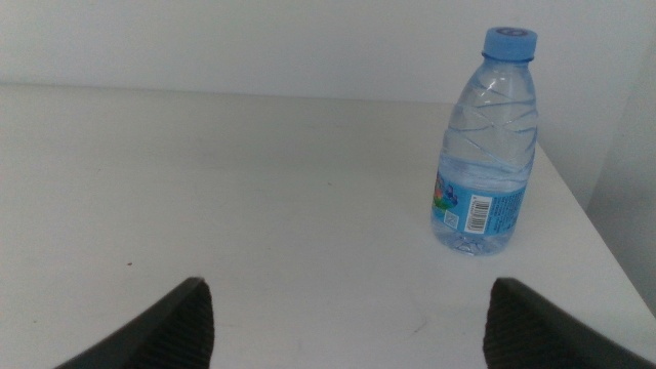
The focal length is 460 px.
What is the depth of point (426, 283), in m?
0.34
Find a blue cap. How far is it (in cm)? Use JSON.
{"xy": [508, 46], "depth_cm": 29.0}
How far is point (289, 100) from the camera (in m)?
0.62
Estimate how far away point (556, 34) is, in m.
0.57
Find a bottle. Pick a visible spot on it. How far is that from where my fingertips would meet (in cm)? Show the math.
Where the fingertips would meet: pixel (353, 307), depth ~ 11.9 cm
Bottle: pixel (490, 134), depth ~ 31.5 cm
Forward = object depth - fingertip depth = 31.5 - 11.9 = 19.6 cm
Right of the fingertips ~ 10.4 cm
Down from the fingertips ~ -6.5 cm
Total distance = sqrt(forward**2 + right**2 + down**2) = sqrt(19.6**2 + 10.4**2 + (-6.5)**2) = 23.1 cm
